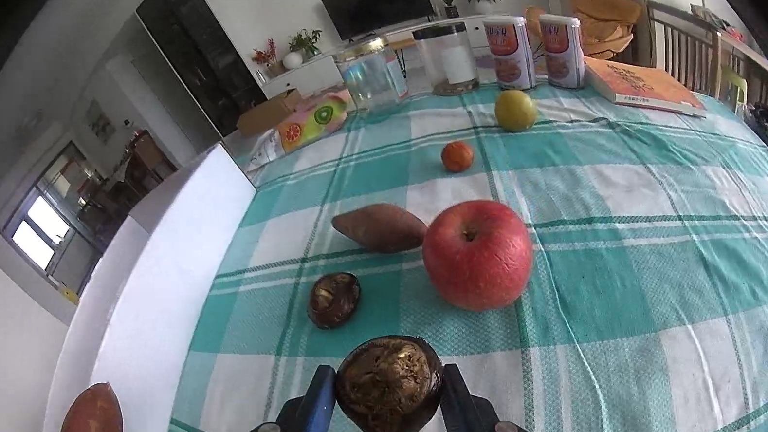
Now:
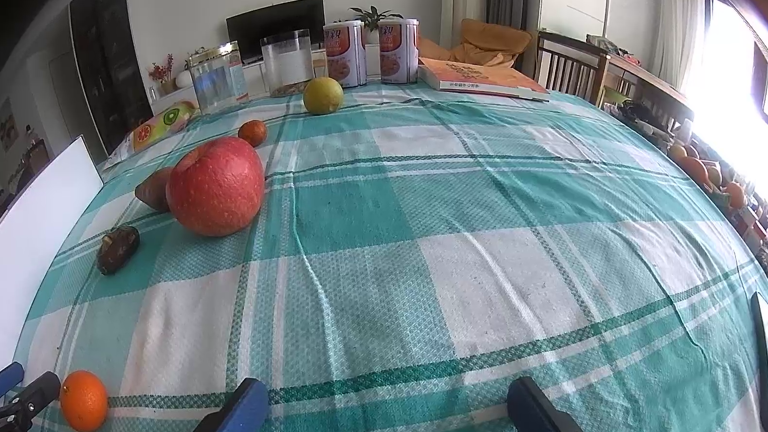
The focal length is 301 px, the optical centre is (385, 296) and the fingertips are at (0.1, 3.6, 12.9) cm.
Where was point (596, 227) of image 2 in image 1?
[763, 312]
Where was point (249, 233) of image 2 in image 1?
[516, 309]
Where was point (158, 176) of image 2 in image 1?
[376, 217]
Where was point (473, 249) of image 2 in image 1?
[694, 344]
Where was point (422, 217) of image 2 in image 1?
[659, 305]
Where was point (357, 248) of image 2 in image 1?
[618, 339]
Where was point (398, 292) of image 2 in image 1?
[650, 391]
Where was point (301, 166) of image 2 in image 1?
[537, 217]
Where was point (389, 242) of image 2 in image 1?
[640, 334]
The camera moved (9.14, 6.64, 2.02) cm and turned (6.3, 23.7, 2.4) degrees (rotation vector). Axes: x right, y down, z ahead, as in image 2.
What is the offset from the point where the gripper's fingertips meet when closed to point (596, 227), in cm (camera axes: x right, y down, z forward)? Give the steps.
In image 1: (763, 312)
Lens distortion: too large to triangulate
Depth ≈ 17.5 cm
Right of the camera ≈ 15.4 cm
Down from the camera ≈ -5.0 cm
Offset = (right, down, depth) − fingertips = (15.4, -5.0, 17.5) − (0.1, 3.6, 12.9) = (15.3, -8.6, 4.6) cm
Between the fingers? no
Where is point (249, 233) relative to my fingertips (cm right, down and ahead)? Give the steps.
In image 1: (516, 309)
Lens distortion: too large to triangulate
Depth ≈ 17.4 cm
Right of the camera ≈ -8.6 cm
Down from the camera ≈ -4.0 cm
Offset = (right, down, depth) − fingertips = (-8.6, -4.0, 17.4) − (0.1, 3.6, 12.9) = (-8.7, -7.6, 4.5) cm
Between the fingers? no
